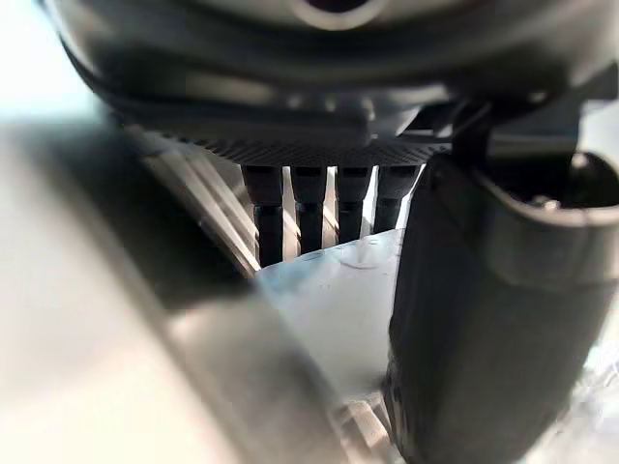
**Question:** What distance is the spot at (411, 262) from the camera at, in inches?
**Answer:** 2.4 inches.

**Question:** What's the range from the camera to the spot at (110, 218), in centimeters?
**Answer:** 6.9 centimeters.

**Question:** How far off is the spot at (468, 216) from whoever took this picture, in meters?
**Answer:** 0.044 meters.

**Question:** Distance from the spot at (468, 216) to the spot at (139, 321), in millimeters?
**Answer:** 69 millimeters.

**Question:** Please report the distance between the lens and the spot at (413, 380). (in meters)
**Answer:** 0.065 meters.

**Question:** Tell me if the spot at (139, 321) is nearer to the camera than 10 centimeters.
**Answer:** Yes.

